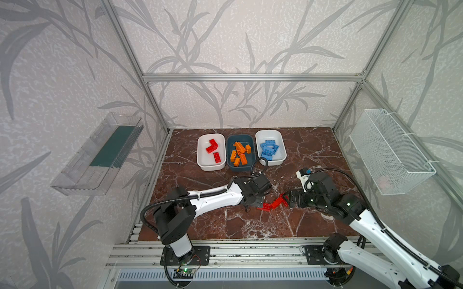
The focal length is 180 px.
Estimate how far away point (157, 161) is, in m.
1.117
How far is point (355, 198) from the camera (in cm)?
52.9
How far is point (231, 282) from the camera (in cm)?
69.7
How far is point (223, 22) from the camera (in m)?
0.784
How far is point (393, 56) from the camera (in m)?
0.800
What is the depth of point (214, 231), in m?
0.816
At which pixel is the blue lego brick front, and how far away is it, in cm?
(275, 147), 109.1 cm
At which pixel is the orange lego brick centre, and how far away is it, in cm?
(236, 163), 101.5 cm
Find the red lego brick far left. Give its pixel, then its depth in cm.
(210, 149), 109.5 cm
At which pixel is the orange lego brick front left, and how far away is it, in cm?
(243, 159), 104.6 cm
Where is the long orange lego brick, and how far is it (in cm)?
(239, 147), 108.1 cm
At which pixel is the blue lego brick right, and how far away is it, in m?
(263, 145), 1.107 m
